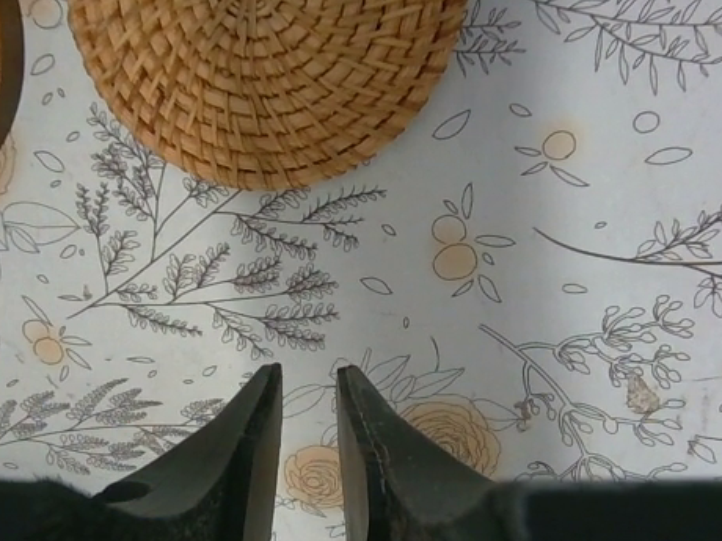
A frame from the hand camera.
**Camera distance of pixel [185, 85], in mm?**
168 millimetres

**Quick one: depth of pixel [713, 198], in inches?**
6.9 inches

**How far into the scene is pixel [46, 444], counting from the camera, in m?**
0.213 metres

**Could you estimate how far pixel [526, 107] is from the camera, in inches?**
6.7 inches

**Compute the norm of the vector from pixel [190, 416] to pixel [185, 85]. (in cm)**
10.8 centimetres

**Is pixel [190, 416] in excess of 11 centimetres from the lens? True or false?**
true

